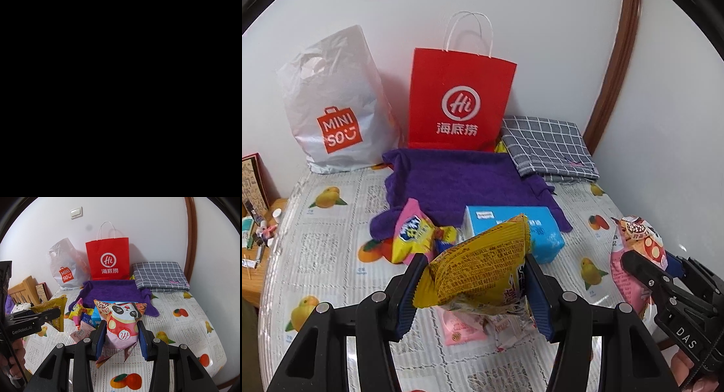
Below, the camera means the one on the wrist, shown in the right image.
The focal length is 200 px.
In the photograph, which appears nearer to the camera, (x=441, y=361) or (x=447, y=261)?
(x=447, y=261)

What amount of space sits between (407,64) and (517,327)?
1.886ft

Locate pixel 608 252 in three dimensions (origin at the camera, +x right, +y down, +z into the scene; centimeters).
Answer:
(28.7, 12.4, 38.1)

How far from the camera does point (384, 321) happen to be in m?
0.058

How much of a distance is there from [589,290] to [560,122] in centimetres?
55.4

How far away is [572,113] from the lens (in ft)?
2.111

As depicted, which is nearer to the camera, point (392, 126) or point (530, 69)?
point (392, 126)

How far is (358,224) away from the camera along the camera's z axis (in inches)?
11.68

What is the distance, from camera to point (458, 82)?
0.372 meters

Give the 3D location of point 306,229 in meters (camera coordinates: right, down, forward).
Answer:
(-0.315, 0.055, 0.250)

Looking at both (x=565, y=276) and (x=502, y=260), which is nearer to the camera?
(x=502, y=260)

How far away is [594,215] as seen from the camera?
0.474 m

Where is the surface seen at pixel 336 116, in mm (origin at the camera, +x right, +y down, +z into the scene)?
(-285, -162, 297)

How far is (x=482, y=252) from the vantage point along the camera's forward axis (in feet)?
0.324

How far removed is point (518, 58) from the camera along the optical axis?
1.522ft

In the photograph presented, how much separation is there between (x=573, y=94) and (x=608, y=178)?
356 mm

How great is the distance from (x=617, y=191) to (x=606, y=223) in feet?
0.991

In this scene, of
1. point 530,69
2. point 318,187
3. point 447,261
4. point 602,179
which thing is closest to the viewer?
point 447,261

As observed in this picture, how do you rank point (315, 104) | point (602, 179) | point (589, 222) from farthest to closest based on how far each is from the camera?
1. point (602, 179)
2. point (589, 222)
3. point (315, 104)

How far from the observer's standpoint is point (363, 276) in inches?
9.17

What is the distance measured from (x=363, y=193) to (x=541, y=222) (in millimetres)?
340

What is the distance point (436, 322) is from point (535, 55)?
0.656 metres

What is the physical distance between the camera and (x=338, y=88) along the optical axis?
0.831 ft
